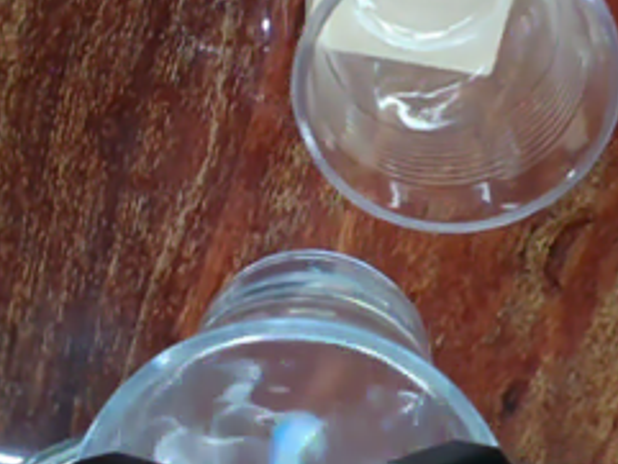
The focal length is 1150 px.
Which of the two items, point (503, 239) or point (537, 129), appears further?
point (503, 239)

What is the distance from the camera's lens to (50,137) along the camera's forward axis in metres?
0.44

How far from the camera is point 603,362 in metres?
0.49

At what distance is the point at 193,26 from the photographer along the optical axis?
0.42m

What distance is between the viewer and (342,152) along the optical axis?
28.6 cm

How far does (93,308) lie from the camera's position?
0.48 m

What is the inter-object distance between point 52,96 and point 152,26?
0.05 metres

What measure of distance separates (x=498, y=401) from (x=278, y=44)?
18.6cm

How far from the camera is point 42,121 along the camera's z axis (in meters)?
0.44

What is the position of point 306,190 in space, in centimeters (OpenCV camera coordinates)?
(-0.1, -1.6, 45.1)

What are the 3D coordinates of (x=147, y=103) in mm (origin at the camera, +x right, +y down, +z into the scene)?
(-61, -48, 434)

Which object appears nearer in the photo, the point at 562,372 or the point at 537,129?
the point at 537,129

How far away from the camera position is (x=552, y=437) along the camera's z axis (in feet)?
1.67

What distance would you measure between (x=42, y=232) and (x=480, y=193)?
0.750 ft

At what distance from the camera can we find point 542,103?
0.30 meters

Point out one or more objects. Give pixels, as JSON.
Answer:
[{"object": "smaller handleless clear cup", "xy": [460, 73]}, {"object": "clear glass mug", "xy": [283, 378]}]

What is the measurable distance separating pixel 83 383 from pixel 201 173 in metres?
0.12

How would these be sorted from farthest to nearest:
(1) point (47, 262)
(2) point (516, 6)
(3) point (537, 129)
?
(1) point (47, 262) > (2) point (516, 6) > (3) point (537, 129)
